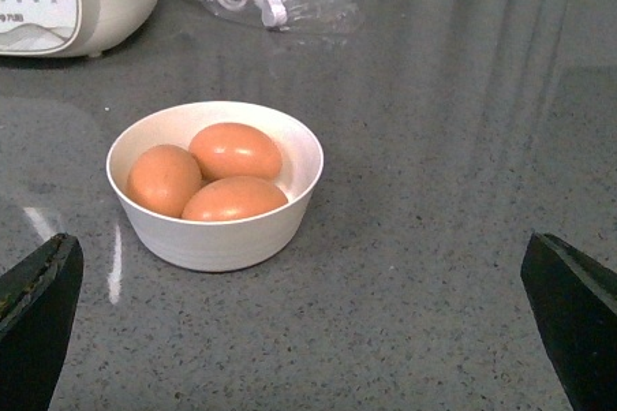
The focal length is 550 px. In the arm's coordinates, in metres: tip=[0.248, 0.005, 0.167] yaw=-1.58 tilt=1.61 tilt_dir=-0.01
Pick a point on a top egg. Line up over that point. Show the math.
Top egg: pixel (227, 148)
Spot straight below the gripper: below the picture
Error right in the picture ≈ -0.024 m
Error up in the picture ≈ 0.203 m
Picture right, in the arm's axes = (cos(yaw), sin(yaw)) = (cos(-1.58), sin(-1.58)) = (-0.009, -1.000)
Picture up, in the arm's axes = (-sin(yaw), cos(yaw)) = (1.000, -0.009)
Move = error right × picture right + error up × picture up = -0.024 × (-0.009, -1.000) + 0.203 × (1.000, -0.009) = (0.203, 0.022) m
Target = tip + move = (0.248, 0.005) + (0.203, 0.022) = (0.451, 0.027) m
Length of the move = √(0.203² + 0.022²) = 0.204 m
Already lined up (within 0.02 m)? 0.204 ≥ 0.02, so no
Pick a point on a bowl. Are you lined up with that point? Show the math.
Bowl: pixel (187, 243)
Spot straight below the gripper: below the picture
Error right in the picture ≈ -0.041 m
Error up in the picture ≈ 0.131 m
Picture right, in the arm's axes = (cos(yaw), sin(yaw)) = (cos(-1.58), sin(-1.58)) = (-0.009, -1.000)
Picture up, in the arm's axes = (-sin(yaw), cos(yaw)) = (1.000, -0.009)
Move = error right × picture right + error up × picture up = -0.041 × (-0.009, -1.000) + 0.131 × (1.000, -0.009) = (0.131, 0.040) m
Target = tip + move = (0.248, 0.005) + (0.131, 0.040) = (0.379, 0.045) m
Length of the move = √(0.131² + 0.040²) = 0.137 m
Lined up (within 0.02 m)? 0.137 ≥ 0.02, so no
